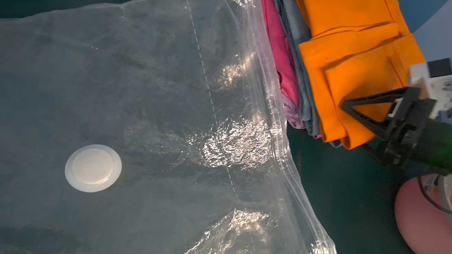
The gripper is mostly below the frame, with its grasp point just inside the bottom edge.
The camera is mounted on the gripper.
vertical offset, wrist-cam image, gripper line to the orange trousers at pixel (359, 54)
5.8 centimeters up.
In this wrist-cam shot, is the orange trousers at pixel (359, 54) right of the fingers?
Yes.
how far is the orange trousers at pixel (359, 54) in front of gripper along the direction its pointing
26.5 centimeters.
